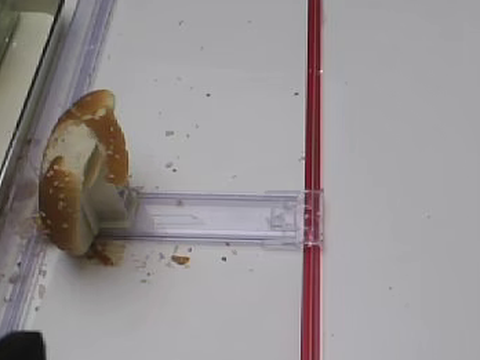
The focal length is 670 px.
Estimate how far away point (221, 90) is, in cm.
47.8
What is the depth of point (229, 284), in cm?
38.5
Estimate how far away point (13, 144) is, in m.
0.427
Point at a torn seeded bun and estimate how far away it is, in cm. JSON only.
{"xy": [87, 153], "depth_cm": 34.0}
